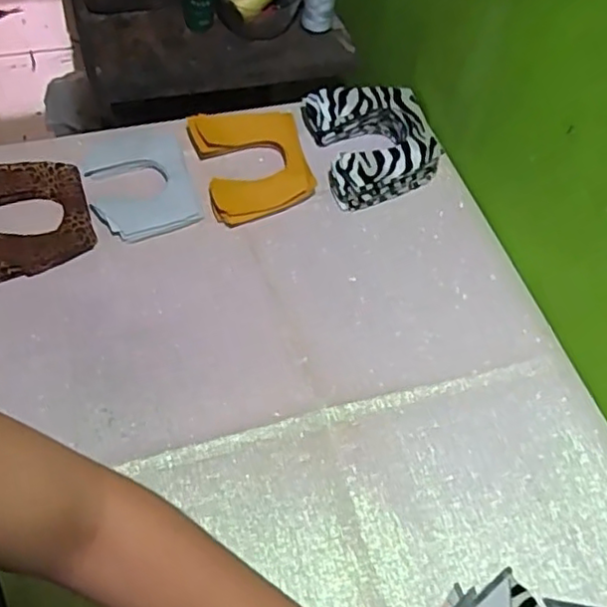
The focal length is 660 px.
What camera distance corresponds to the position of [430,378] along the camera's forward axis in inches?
27.08

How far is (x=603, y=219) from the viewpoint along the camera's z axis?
25.88 inches

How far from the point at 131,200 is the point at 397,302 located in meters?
0.328

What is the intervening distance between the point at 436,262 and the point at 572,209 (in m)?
0.151

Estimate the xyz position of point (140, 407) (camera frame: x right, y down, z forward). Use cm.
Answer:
(-16.1, 10.2, 63.5)

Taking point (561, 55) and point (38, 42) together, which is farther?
point (38, 42)

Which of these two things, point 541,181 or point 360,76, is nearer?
point 541,181

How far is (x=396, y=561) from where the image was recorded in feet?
1.925

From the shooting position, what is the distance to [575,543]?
620 mm

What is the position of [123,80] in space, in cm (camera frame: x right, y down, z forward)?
(-26.3, -32.7, 93.0)

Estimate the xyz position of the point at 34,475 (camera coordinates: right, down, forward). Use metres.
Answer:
(-0.130, 0.083, 0.307)

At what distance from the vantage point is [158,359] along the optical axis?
668 millimetres

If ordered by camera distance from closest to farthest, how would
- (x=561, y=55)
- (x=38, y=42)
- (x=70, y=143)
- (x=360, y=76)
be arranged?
(x=561, y=55)
(x=70, y=143)
(x=360, y=76)
(x=38, y=42)

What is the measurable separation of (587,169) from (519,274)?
0.158 meters

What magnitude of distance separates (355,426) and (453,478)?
10.0 cm

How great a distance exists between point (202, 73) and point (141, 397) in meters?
0.524

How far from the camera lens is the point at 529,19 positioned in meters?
0.724

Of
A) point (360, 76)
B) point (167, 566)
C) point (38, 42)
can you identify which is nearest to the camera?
point (167, 566)

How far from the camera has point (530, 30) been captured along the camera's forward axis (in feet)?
2.368

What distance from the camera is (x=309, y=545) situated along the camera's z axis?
581 mm

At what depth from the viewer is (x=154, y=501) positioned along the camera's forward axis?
1.249ft

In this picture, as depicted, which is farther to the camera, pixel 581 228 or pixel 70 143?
pixel 70 143

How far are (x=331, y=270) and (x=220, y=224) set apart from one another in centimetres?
14.0
